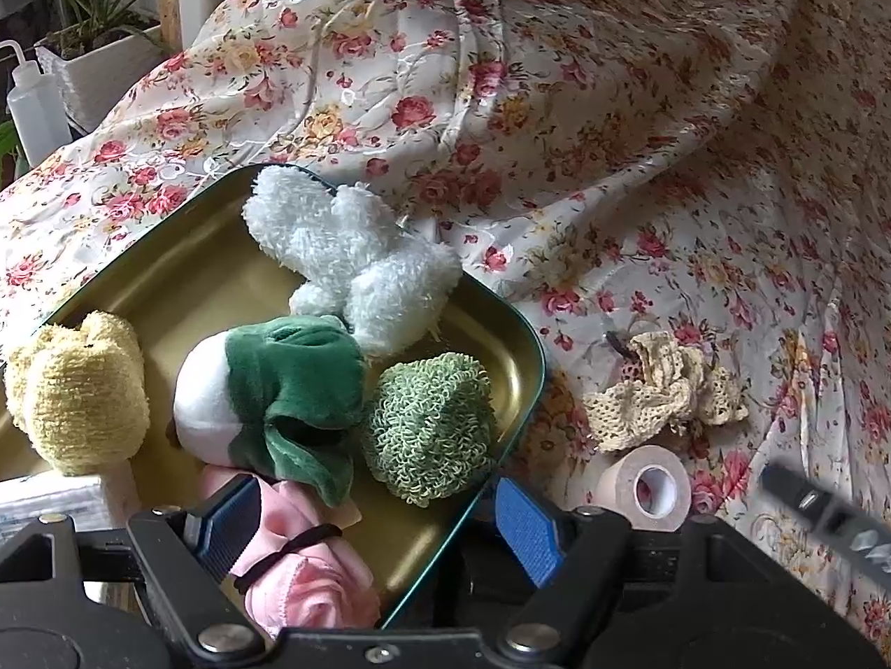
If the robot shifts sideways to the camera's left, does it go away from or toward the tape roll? away from
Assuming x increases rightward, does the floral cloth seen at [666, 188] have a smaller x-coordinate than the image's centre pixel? no
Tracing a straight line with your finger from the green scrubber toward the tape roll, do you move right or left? right
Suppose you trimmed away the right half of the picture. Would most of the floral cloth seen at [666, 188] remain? no
